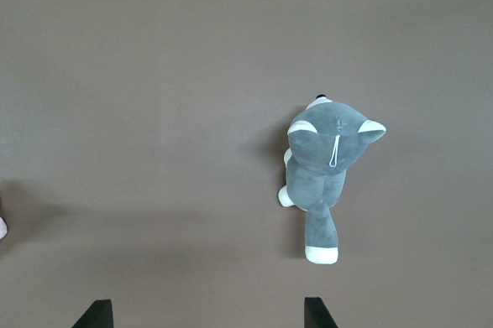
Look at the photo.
Which way and how far, horizontally and vertically, to line the fingers up with the toy at (330, 133), in centimetres? right 15.6, up 9.7
Does the TCP fall short of the toy at (330, 133) after 60 cm along its heading? no
